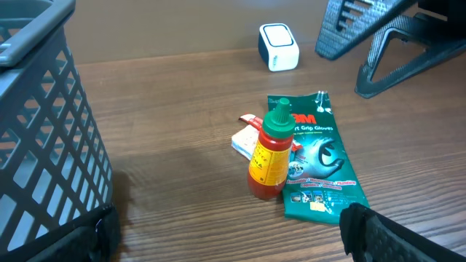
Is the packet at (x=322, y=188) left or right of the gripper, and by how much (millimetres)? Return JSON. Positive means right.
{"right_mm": 143}
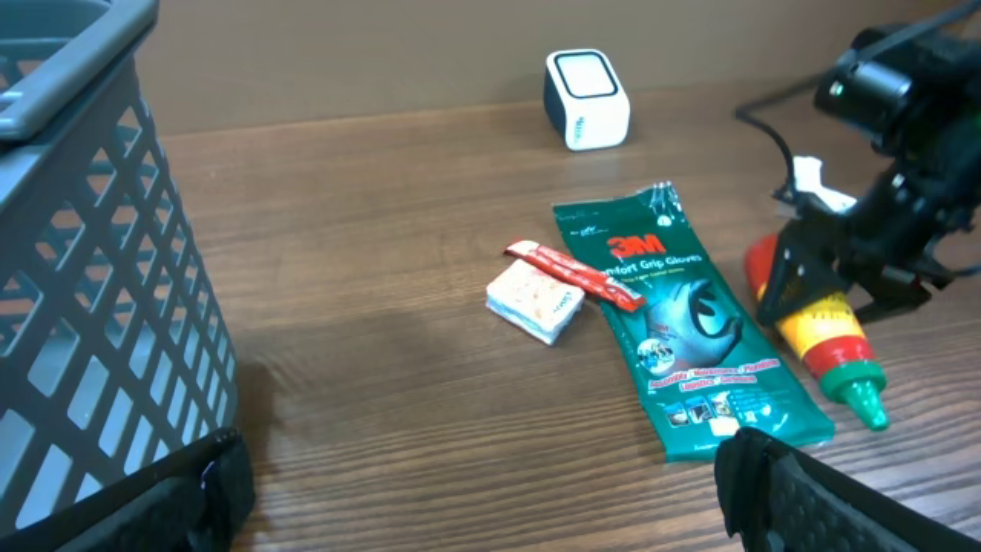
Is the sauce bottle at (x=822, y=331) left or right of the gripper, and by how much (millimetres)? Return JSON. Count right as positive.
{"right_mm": 245}
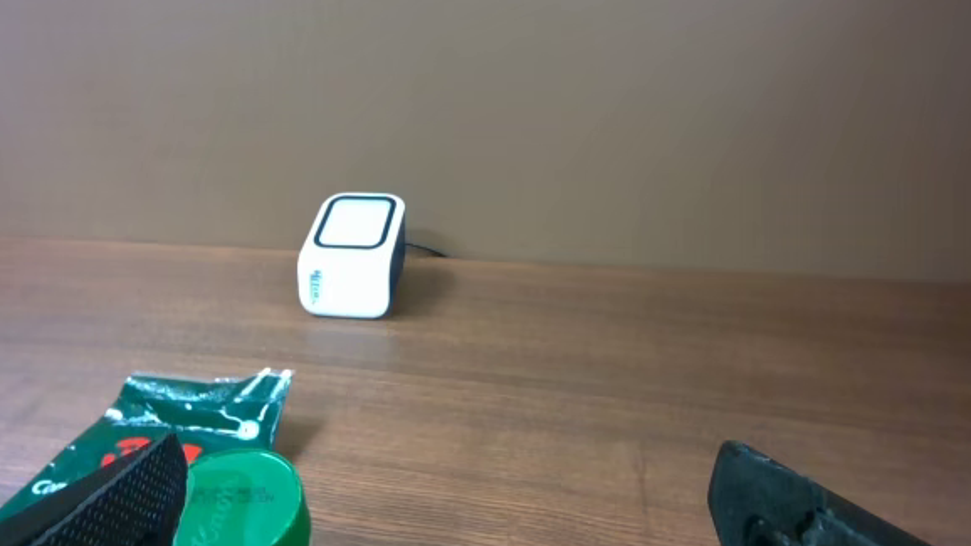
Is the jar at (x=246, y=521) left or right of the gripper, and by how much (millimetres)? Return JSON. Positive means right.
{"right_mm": -60}
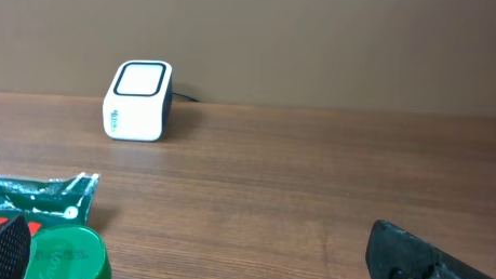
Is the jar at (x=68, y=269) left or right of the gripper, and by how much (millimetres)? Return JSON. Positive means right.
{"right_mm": -61}
